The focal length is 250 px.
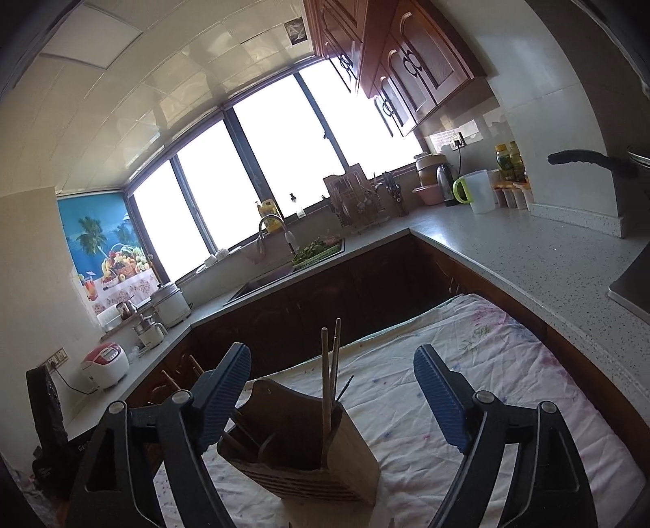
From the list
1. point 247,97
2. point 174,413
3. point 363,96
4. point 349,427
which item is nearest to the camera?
point 174,413

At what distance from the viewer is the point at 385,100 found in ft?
3.993

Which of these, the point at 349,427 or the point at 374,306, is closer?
the point at 349,427

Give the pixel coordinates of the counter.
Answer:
(549,260)

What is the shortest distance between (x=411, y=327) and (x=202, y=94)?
2078 millimetres

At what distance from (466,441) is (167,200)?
2.565 metres

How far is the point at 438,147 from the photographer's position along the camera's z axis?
4.919 feet

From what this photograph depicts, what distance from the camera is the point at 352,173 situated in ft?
4.753

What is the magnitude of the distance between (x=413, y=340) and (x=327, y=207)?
1375 millimetres

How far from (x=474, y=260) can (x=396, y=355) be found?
12.04 inches

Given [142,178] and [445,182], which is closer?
[445,182]

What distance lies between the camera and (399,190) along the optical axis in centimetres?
144.4

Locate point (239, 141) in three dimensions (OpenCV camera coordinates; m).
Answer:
(-0.752, -1.138, 1.755)

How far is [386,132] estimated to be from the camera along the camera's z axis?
159.7 centimetres

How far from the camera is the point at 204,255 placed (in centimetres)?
206.5

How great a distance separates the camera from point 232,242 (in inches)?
80.31

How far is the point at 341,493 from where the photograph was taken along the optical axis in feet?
0.621

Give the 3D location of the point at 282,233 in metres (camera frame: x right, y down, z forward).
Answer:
(-0.338, -0.324, 1.751)
